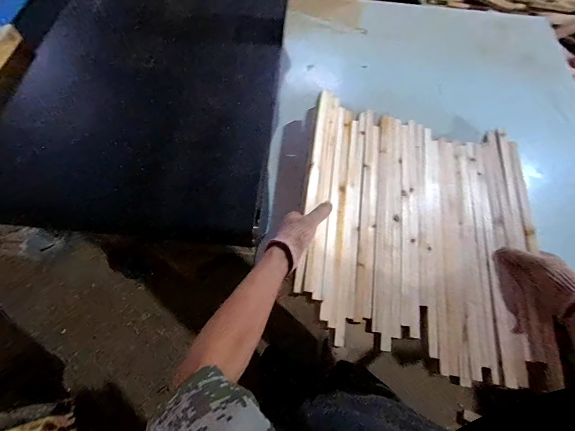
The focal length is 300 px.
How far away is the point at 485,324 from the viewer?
521 mm

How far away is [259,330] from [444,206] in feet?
1.485

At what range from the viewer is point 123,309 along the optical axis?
56.36 inches

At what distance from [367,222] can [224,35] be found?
72.0cm

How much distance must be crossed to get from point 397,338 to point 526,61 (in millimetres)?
915

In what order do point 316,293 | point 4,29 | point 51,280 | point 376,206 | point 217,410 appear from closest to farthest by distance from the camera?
point 217,410, point 316,293, point 376,206, point 4,29, point 51,280

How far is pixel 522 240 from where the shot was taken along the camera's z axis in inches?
22.57

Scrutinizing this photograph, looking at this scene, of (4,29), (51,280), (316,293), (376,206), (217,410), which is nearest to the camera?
(217,410)

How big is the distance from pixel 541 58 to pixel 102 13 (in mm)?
1287

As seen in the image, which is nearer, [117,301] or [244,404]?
[244,404]

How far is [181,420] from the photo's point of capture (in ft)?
0.939

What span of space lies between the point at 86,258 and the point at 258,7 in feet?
4.147

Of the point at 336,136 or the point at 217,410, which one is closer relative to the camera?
the point at 217,410

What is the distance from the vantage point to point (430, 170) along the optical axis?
0.655m

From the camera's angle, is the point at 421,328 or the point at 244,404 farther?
the point at 421,328

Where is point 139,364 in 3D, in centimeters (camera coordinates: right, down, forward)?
(-69.2, 69.9, 138.8)

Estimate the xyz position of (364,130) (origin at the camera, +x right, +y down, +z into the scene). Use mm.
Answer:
(178, -196, 688)

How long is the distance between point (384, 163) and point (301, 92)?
11.95 inches

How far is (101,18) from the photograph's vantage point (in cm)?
88.0

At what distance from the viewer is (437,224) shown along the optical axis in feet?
1.961

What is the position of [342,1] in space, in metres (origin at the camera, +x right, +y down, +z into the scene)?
(0.183, -0.711, 0.986)

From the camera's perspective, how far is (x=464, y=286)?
1.809 feet

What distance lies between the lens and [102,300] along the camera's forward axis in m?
1.406
